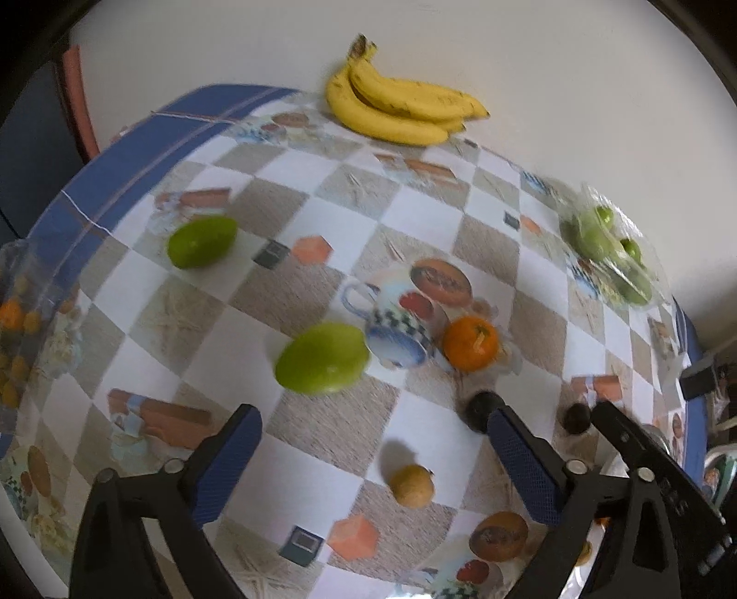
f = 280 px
Q: Tell me the width of the loose orange in the real world.
A: 0.8in B: 1.5in
A: B: 1.5in
Q: For this photo, is the green fruit at column 322, row 357 or the loose orange closer to the camera?
A: the green fruit B: the loose orange
A: A: the green fruit
